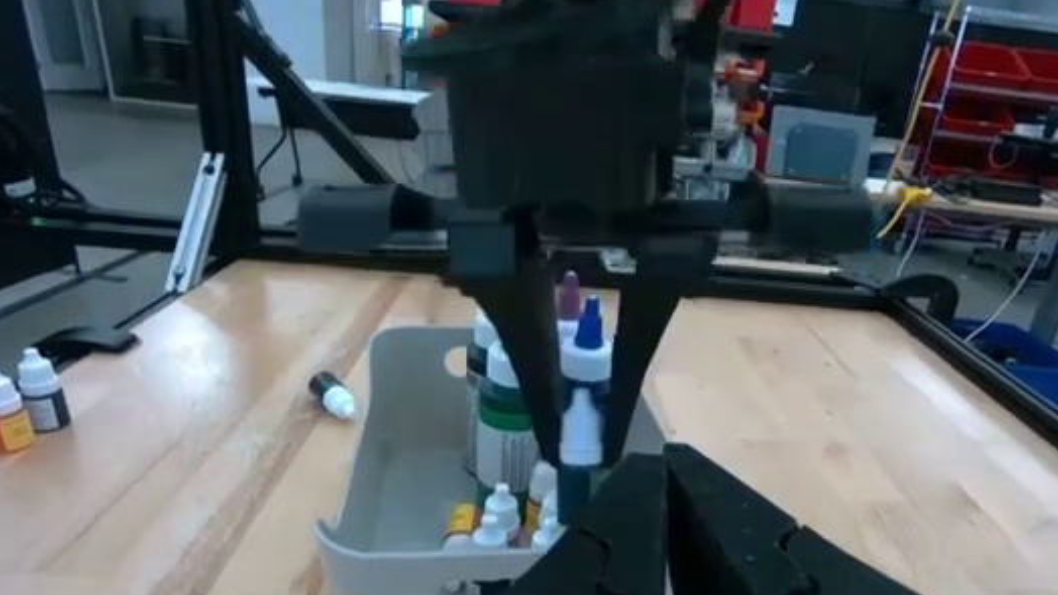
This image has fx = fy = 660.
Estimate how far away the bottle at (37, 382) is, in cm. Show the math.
Physical span ≈ 4.9 cm
Edge pixels: (25, 349), (56, 430)
Span in pixels = sqrt((56 - 25)^2 + (430 - 349)^2) = 87 px
Distance = focal length * physical span / span in pixels = 660 * 4.9 / 87 = 37.2 cm
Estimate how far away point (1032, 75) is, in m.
3.512
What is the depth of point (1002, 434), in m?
0.512
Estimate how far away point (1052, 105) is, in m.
3.540
